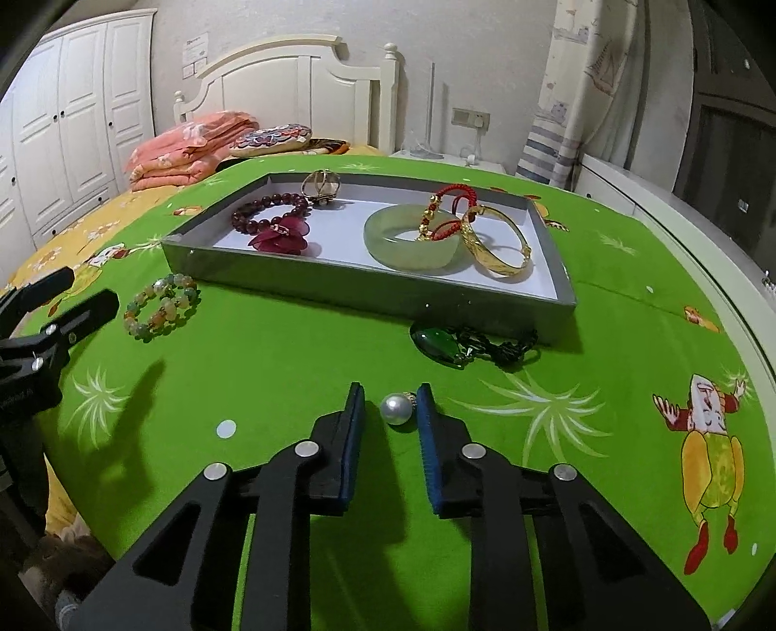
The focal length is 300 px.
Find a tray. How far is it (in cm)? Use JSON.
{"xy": [335, 270], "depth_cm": 15.7}
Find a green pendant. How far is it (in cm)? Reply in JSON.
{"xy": [435, 342], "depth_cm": 15.3}
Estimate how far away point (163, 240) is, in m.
0.18
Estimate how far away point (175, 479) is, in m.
0.09
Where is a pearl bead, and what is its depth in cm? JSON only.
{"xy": [397, 408], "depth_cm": 11.9}
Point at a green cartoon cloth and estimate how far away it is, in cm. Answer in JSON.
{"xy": [602, 402], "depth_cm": 12.9}
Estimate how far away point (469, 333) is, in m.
0.16
